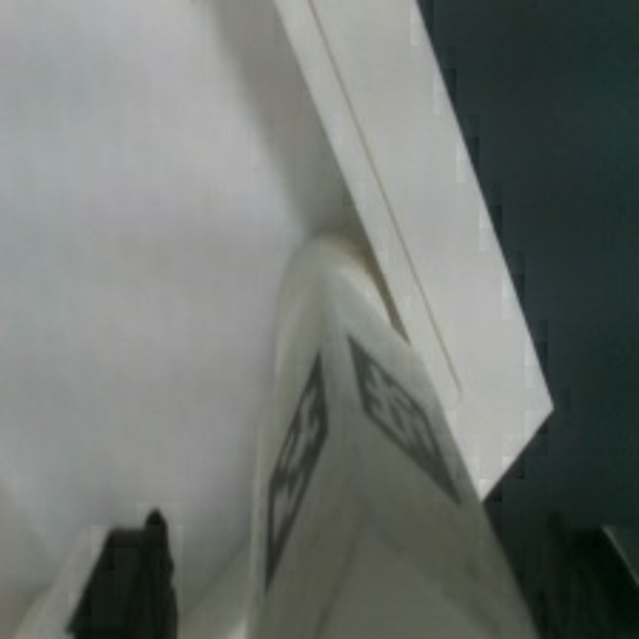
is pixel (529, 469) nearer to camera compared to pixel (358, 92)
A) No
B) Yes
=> A)
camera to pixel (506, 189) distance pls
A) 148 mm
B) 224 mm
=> A)
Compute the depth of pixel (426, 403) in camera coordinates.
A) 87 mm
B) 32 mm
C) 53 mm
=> A)
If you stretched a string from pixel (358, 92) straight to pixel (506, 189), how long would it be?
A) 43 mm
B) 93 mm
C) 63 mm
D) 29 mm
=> C)
